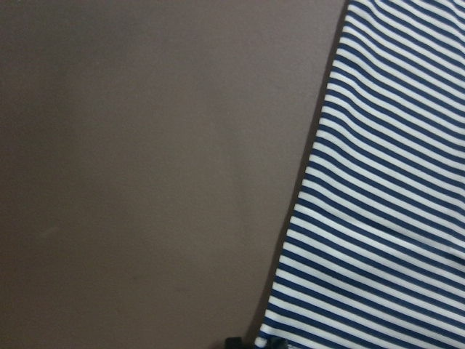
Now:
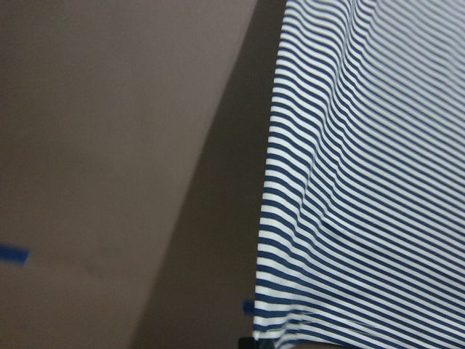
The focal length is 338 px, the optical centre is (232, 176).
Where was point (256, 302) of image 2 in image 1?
moved
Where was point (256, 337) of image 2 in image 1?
moved
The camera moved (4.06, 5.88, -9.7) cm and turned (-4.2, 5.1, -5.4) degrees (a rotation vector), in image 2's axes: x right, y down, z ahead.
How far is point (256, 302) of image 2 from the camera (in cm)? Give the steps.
Same point in image 1: it moved, so can't triangulate
Estimated depth ≈ 16.3 cm
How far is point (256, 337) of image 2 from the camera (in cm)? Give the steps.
Same point in image 1: it moved, so can't triangulate
Estimated depth ≈ 15.4 cm
